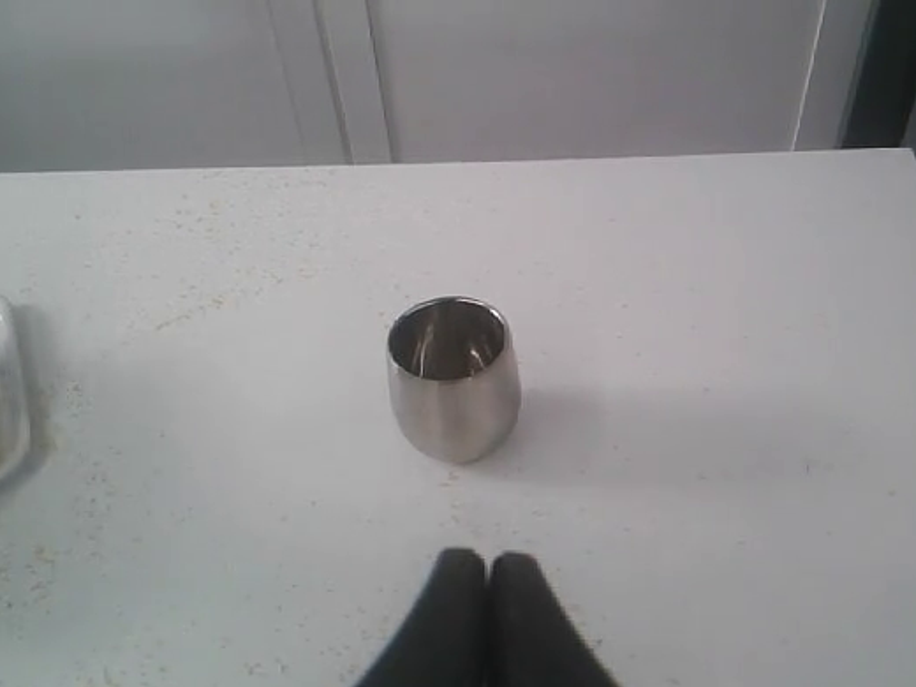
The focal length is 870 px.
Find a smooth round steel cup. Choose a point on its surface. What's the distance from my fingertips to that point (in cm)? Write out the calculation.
Where the fingertips would meet: at (483, 618), depth ≈ 12.0 cm
Smooth round steel cup: at (451, 361), depth ≈ 50.4 cm
Ahead = object depth − fingertip depth = 50.4 − 12.0 = 38.4 cm
Right of the fingertips ≈ -2.0 cm
Down from the fingertips ≈ -4.7 cm
Total distance = √(ahead² + right² + down²) = √(38.4² + (-2.0)² + (-4.7)²) = 38.7 cm
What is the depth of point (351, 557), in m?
0.465
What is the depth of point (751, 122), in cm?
111.0
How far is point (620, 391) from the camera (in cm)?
53.1
